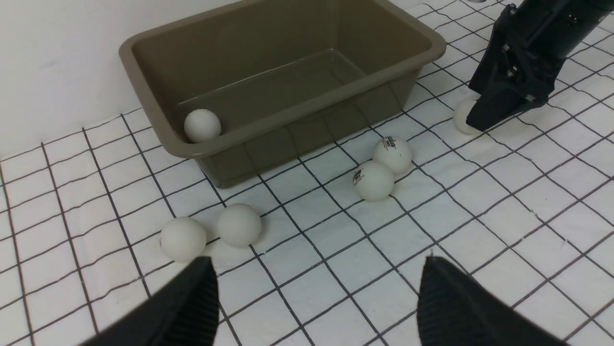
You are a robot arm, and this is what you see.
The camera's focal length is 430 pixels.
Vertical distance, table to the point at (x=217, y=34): 74 mm
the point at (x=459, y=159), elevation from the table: 0 mm
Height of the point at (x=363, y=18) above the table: 71 mm
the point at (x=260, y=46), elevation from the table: 43 mm
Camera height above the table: 338 mm
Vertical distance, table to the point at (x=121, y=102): 16 mm
